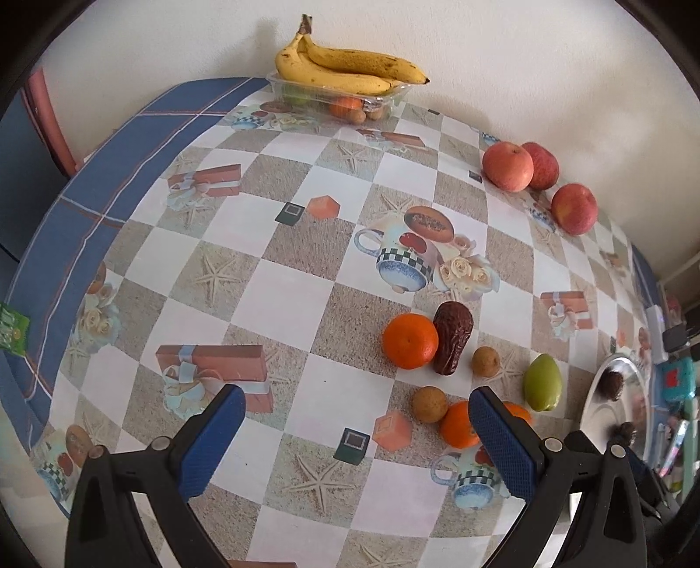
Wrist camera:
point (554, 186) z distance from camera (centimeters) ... 35
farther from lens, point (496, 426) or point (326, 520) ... point (326, 520)
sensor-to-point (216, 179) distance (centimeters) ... 24
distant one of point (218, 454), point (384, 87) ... point (384, 87)
